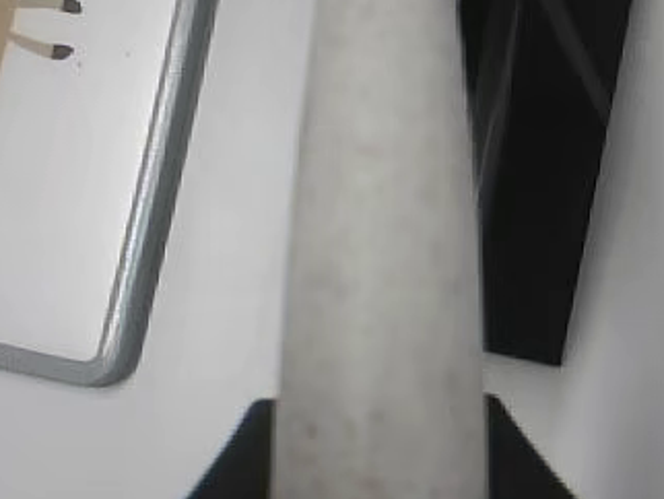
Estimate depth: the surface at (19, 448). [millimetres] 335 millimetres.
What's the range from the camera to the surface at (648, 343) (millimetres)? 307 millimetres.
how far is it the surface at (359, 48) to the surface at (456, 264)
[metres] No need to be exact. 0.02 metres.
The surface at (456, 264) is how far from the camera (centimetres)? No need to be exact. 9 centimetres.
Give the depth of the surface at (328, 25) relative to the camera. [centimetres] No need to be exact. 10 centimetres.
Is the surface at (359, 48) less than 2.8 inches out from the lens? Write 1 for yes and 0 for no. 0
